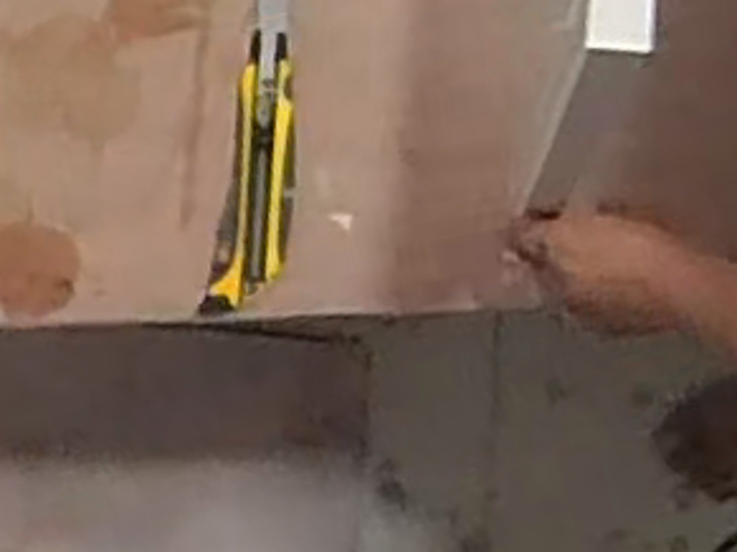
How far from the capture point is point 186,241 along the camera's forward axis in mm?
888

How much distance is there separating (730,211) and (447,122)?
174 mm

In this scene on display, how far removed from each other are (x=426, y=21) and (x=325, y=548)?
58.6 centimetres

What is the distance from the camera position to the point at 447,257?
0.850 m

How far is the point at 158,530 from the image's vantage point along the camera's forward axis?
4.368ft

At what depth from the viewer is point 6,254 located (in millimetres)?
881

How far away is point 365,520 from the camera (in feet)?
4.395

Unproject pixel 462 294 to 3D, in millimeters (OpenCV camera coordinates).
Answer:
(52, 10, 855)

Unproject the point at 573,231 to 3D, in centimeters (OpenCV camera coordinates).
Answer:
(10.0, -2.2, 74.1)

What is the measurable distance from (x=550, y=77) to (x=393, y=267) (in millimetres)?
142

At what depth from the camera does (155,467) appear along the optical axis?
1.339 metres

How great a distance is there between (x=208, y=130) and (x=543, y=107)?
19.6cm

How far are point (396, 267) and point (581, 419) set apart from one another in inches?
21.43

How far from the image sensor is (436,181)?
33.92 inches

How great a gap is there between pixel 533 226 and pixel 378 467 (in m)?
0.624

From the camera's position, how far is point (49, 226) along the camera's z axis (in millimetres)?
886

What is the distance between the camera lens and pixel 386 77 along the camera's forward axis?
2.886 feet

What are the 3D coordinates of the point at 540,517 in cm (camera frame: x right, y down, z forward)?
(14.9, 20.7, 133.8)
